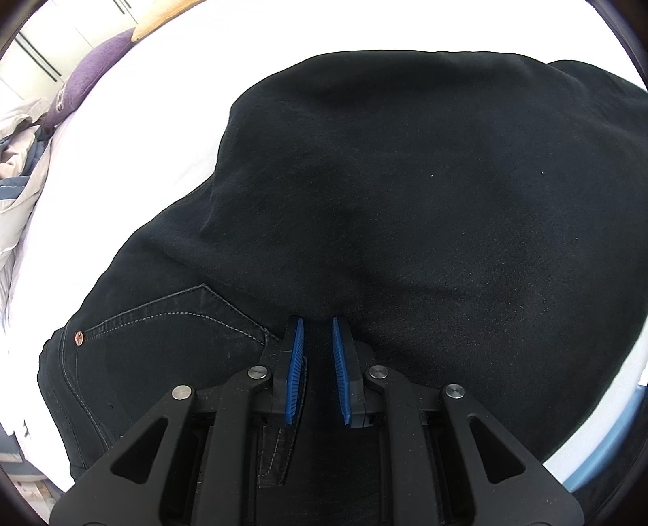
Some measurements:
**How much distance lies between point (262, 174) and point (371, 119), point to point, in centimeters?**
~6.9 cm

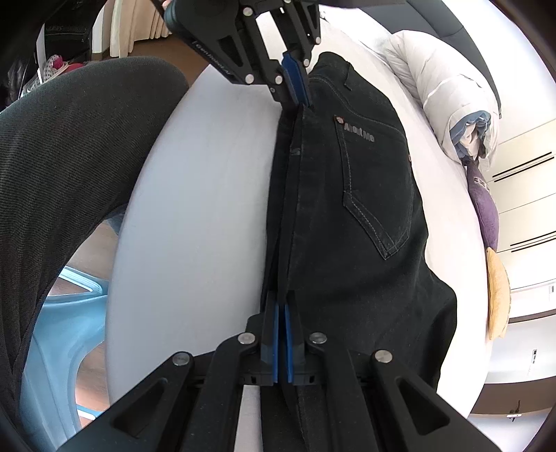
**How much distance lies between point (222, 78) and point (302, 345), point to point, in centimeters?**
~22.9 cm

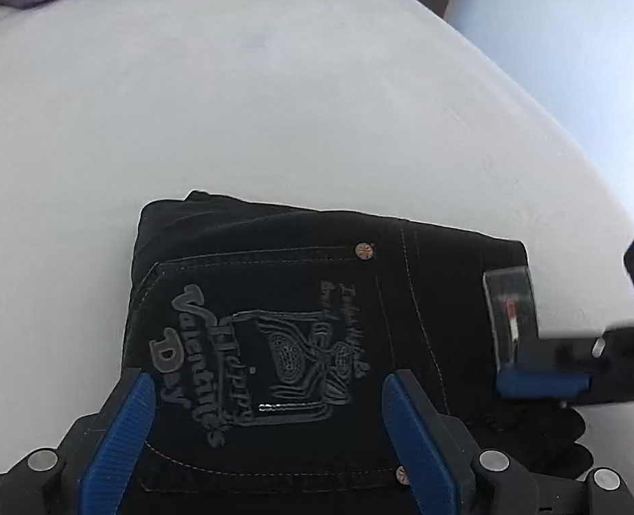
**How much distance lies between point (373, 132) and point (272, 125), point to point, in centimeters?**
~9.9 cm

